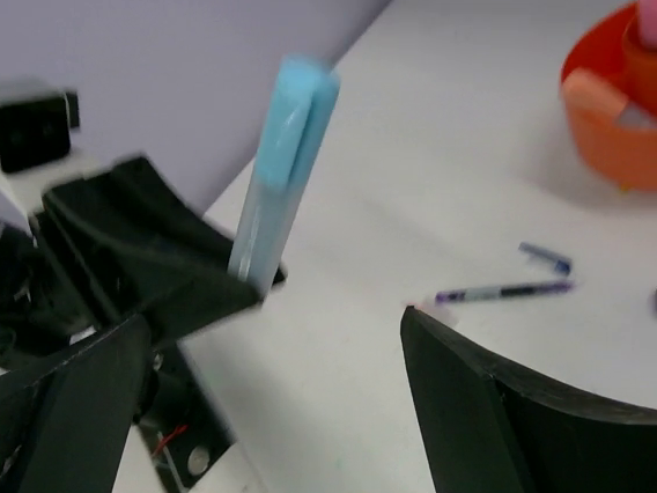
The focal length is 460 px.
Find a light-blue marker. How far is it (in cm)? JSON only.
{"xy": [307, 87], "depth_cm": 15.1}
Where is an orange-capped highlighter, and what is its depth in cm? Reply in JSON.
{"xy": [587, 90], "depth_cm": 33.6}
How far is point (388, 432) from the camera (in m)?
0.407
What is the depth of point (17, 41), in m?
0.548
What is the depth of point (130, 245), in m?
0.225
